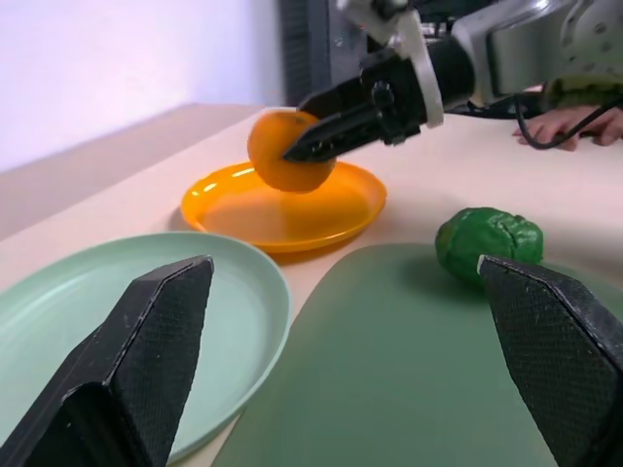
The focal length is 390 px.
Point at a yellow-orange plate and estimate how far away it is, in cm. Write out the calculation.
Location: (230, 203)
Endpoints: (181, 207), (382, 207)
Apparent span = 382 − 181 = 201 px
True span ≈ 17.9 cm
Depth = focal length × true span / apparent span = 390 × 17.9 / 201 = 34.7 cm
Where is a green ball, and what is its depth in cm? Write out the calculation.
Location: (477, 231)
Endpoints: (439, 261), (533, 223)
Apparent span = √((533 − 439)² + (261 − 223)²) = 101 px
True span ≈ 6.2 cm
Depth = focal length × true span / apparent span = 390 × 6.2 / 101 = 23.9 cm
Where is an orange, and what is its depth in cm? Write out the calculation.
Location: (277, 128)
Endpoints: (272, 112), (304, 191)
Apparent span = √((304 − 272)² + (191 − 112)²) = 85 px
True span ≈ 6.8 cm
Depth = focal length × true span / apparent span = 390 × 6.8 / 85 = 31.2 cm
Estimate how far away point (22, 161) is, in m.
0.518
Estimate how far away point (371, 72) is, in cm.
25.2
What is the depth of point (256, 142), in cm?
29.8
